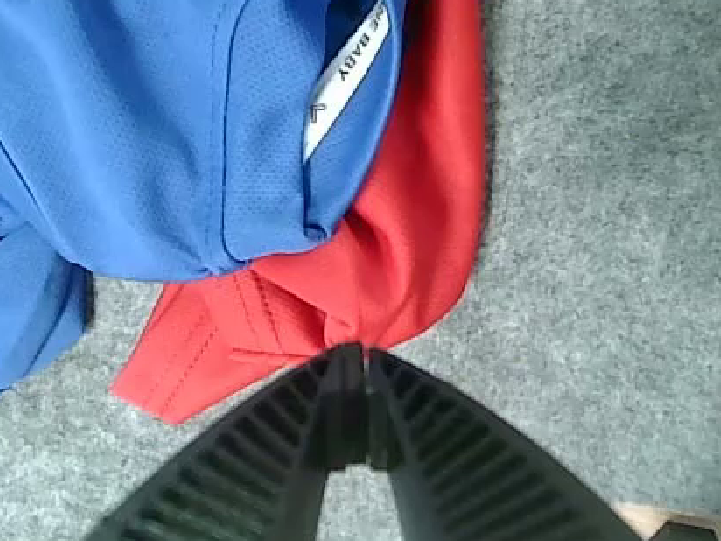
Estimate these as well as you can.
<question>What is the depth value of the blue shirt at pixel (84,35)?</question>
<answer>18.0 cm</answer>
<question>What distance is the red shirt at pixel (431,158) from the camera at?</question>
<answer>20.6 cm</answer>
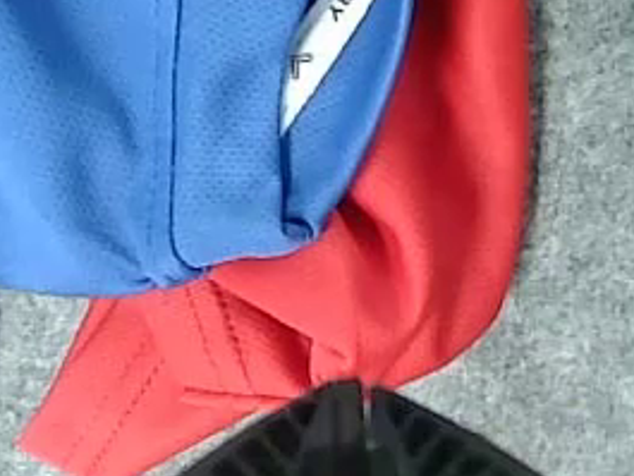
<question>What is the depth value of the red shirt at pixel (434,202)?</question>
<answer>19.6 cm</answer>
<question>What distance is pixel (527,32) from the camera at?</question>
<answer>21.5 cm</answer>
